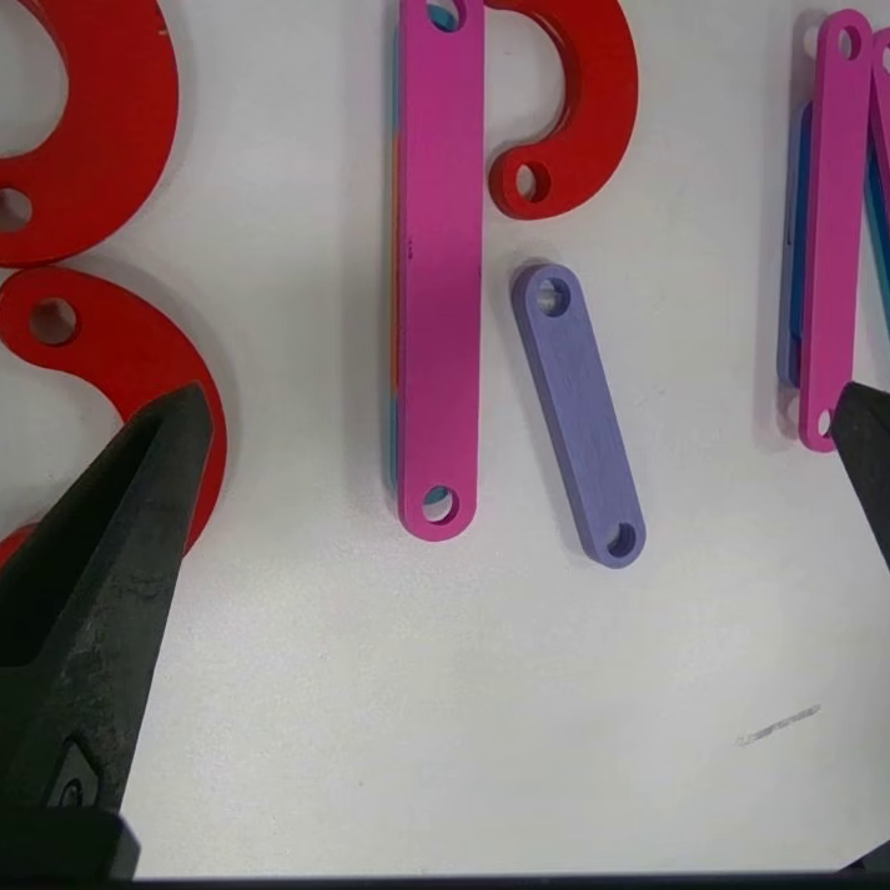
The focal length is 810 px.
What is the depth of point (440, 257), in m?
0.188
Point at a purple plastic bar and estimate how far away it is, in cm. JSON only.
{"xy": [553, 322], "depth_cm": 20.7}
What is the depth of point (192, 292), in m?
0.174
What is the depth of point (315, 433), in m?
0.191
